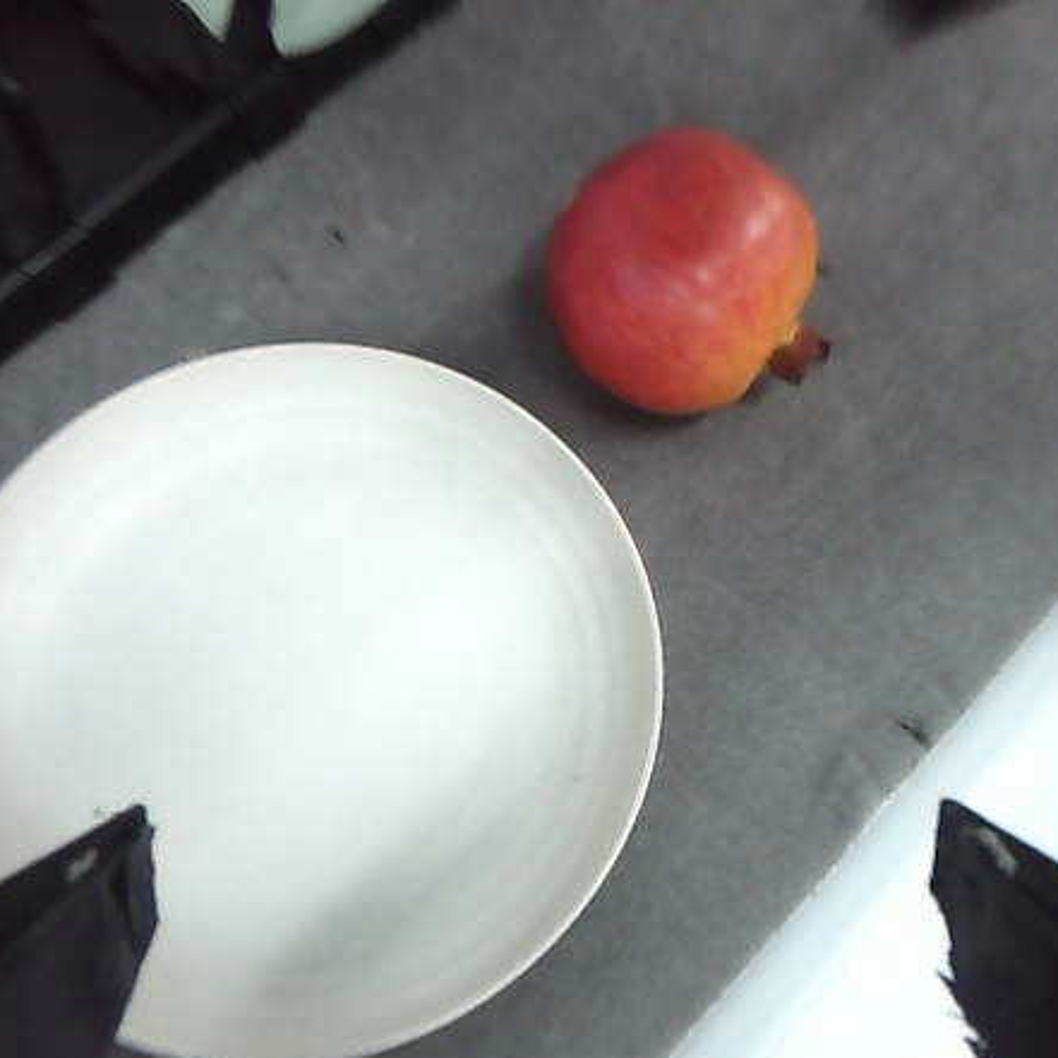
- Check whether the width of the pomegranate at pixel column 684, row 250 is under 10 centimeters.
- yep
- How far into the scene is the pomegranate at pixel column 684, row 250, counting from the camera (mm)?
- 301 millimeters
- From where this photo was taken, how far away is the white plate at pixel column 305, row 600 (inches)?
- 13.0 inches
